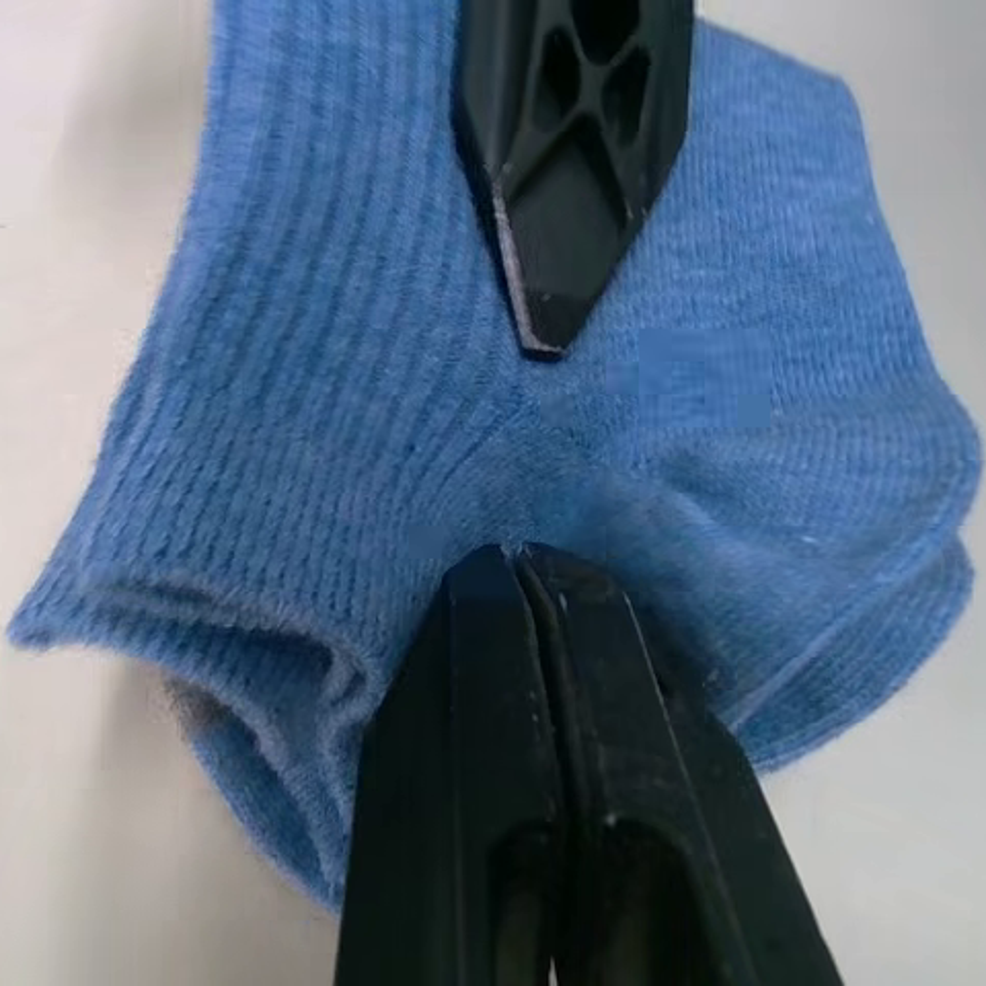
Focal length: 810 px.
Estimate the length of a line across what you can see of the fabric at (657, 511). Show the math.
Actual span ≈ 8.6 cm
Edge pixels: (144, 340), (958, 611)
Span in pixels = √((958 - 144)² + (611 - 340)²) = 858 px
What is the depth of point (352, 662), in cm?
7.3
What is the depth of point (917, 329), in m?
0.106
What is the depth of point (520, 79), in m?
0.094
